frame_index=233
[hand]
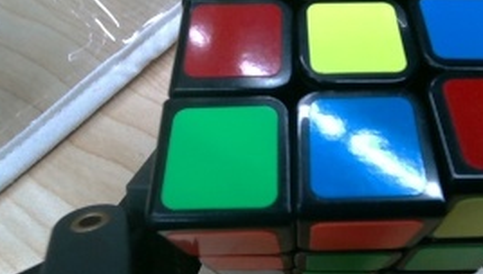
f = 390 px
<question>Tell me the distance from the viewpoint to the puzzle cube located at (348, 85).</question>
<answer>It's roughly 0.053 m from the lens.</answer>
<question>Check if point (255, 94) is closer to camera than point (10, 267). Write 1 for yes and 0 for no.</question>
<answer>1</answer>
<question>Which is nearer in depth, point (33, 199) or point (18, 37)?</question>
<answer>Looks like point (33, 199).</answer>
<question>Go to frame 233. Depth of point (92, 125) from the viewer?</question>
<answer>Close to 0.144 m.</answer>
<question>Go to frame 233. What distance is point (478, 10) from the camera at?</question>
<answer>The camera is 0.055 m from point (478, 10).</answer>
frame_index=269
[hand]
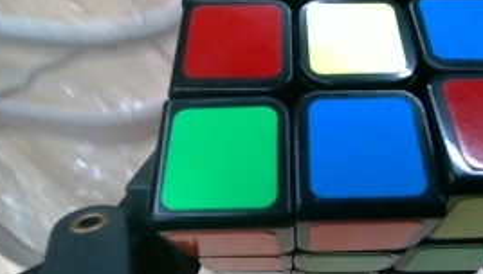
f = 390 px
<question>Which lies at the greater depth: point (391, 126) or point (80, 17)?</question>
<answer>Point (80, 17) is deeper.</answer>
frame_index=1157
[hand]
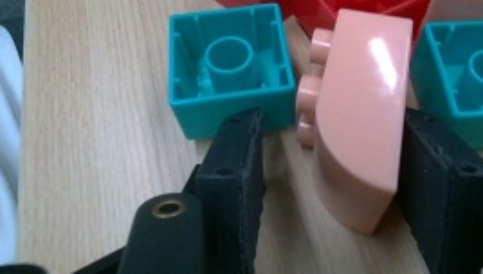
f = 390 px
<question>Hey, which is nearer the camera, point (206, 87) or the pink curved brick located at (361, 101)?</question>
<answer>Pretty sure it's the pink curved brick located at (361, 101).</answer>
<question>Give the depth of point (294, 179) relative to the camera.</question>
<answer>It's 0.111 m away.</answer>
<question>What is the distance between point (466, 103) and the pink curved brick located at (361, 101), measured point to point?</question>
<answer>Approximately 0.039 m.</answer>
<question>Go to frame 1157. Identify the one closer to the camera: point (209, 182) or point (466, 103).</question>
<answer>It looks like point (209, 182) is nearer.</answer>
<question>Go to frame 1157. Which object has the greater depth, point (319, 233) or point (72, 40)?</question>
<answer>Point (72, 40), it's more distant.</answer>
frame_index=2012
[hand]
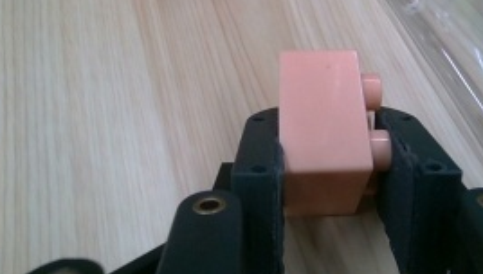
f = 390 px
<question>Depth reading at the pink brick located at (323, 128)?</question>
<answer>It's 0.074 m away.</answer>
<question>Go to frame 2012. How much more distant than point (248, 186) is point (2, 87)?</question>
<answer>Close to 0.068 m.</answer>
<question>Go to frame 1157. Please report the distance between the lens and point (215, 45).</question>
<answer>I'd estimate 0.098 m.</answer>
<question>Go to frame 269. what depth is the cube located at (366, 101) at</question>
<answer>The depth is 0.063 m.</answer>
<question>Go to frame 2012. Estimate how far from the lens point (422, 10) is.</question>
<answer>About 0.134 m.</answer>
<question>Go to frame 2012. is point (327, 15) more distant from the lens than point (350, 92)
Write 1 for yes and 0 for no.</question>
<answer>1</answer>
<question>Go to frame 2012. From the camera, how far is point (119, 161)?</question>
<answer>Roughly 0.120 m.</answer>
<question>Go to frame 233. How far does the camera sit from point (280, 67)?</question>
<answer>Looks like 0.054 m.</answer>
